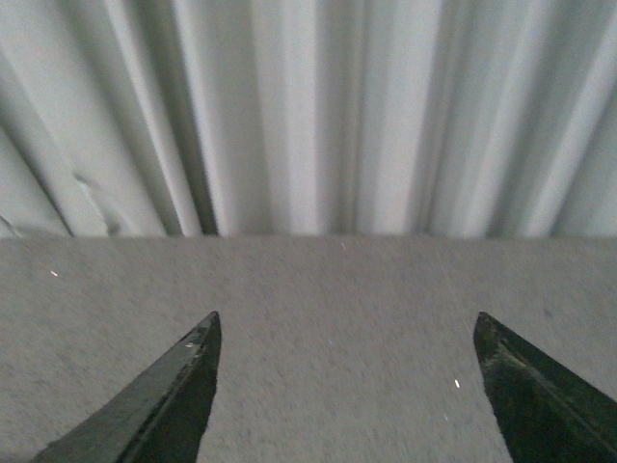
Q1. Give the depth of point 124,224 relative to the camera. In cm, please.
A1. about 58.7 cm

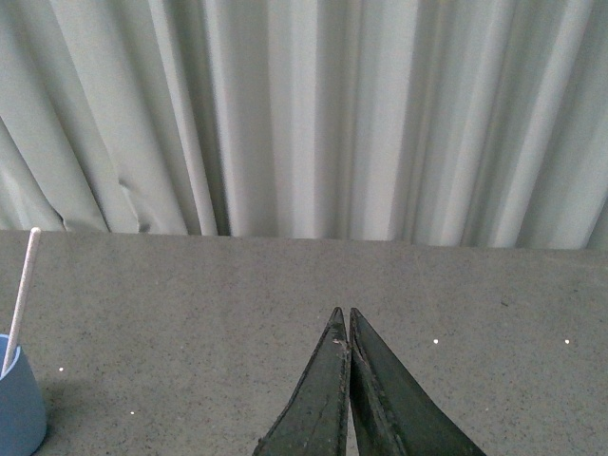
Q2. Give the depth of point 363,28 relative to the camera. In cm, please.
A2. about 54.8 cm

